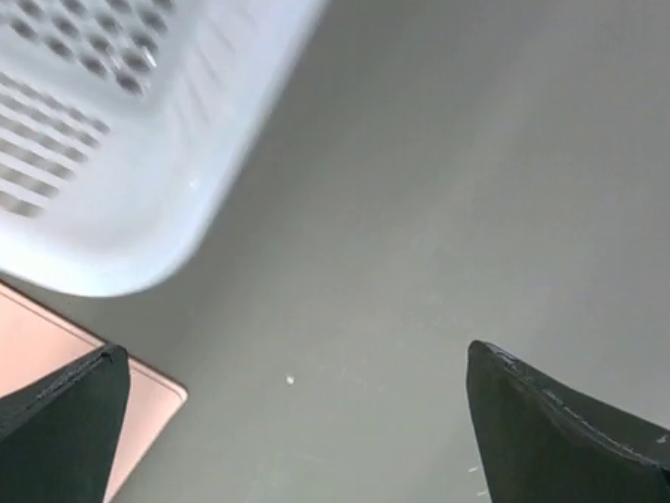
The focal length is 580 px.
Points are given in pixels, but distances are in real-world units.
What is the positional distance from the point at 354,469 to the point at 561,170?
0.690 ft

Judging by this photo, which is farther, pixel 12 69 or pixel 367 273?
pixel 367 273

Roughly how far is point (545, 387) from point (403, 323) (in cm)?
21.5

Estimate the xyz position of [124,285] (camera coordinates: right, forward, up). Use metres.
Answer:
(-0.070, 0.189, -0.011)

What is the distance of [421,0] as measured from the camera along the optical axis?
26.9 cm

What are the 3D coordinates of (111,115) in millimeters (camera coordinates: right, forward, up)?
(-103, 264, 63)

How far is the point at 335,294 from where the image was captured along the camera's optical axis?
1.034 ft

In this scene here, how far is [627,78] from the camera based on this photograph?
29.1cm

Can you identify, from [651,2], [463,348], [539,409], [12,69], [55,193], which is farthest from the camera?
[463,348]

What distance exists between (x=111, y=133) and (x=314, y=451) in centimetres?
21.7

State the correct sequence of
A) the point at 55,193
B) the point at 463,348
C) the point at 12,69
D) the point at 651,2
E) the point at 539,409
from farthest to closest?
the point at 463,348 → the point at 651,2 → the point at 12,69 → the point at 55,193 → the point at 539,409

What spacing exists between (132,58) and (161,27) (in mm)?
19

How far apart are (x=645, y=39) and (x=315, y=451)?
27.8 centimetres

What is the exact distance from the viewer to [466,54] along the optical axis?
279 mm

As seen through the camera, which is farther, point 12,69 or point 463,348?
point 463,348

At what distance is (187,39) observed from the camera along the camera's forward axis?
0.26 meters

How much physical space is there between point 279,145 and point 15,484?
21.9 centimetres

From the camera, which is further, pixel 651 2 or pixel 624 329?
pixel 624 329

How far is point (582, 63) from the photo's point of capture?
0.940ft

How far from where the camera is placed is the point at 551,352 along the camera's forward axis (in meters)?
0.34

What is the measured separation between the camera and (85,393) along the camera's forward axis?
0.378 ft

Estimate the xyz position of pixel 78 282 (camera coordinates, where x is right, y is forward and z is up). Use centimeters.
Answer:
(-8.5, 18.6, -1.0)

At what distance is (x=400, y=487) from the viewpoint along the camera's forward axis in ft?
1.20
